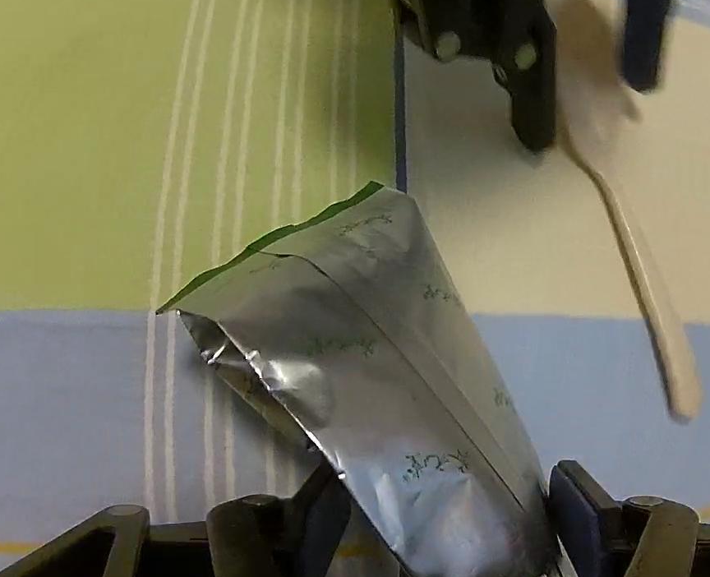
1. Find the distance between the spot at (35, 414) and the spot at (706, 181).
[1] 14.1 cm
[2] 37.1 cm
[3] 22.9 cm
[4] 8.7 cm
[3]
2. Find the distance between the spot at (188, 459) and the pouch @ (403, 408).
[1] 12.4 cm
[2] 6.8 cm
[2]
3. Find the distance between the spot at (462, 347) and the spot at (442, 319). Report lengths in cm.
0.7 cm
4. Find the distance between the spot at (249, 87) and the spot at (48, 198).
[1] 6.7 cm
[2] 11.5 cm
[1]
